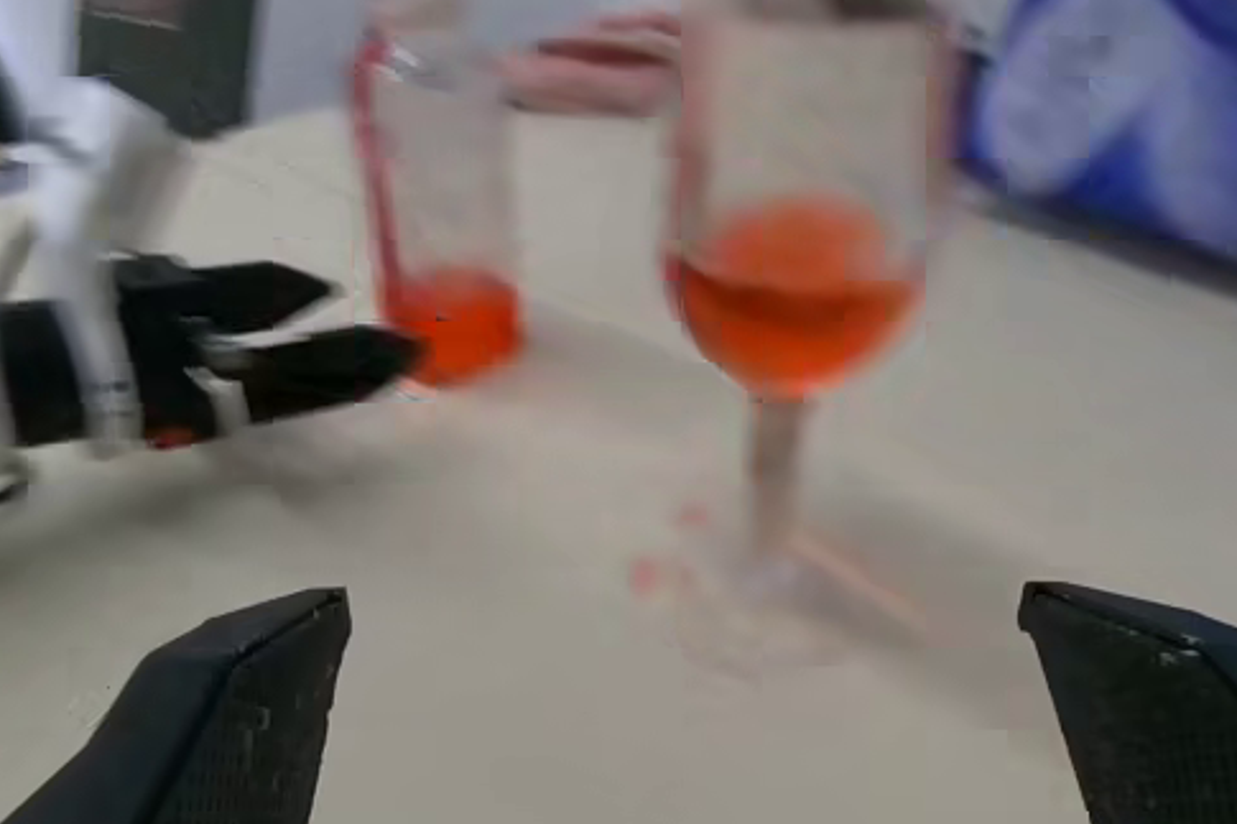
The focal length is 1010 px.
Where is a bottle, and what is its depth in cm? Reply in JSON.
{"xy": [432, 118], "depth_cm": 37.2}
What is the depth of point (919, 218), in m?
0.23
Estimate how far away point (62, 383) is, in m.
0.32
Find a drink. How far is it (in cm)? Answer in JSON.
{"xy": [789, 294], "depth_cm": 23.7}
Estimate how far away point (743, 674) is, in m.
0.29
